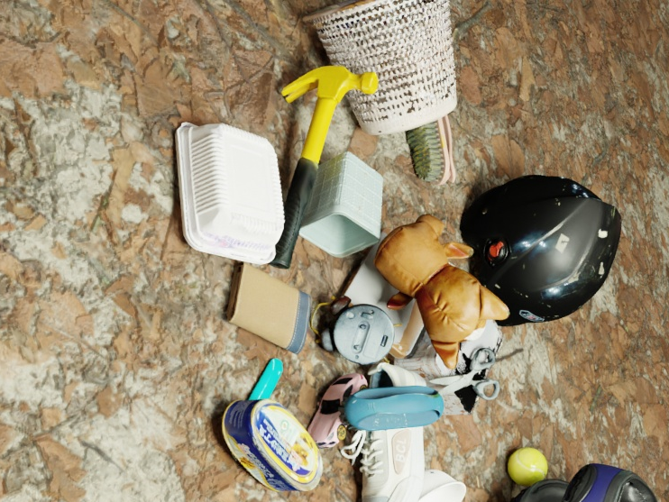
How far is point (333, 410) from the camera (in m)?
1.08
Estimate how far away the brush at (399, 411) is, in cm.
106.5
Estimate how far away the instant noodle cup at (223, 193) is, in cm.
103.2
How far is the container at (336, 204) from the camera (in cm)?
116.1
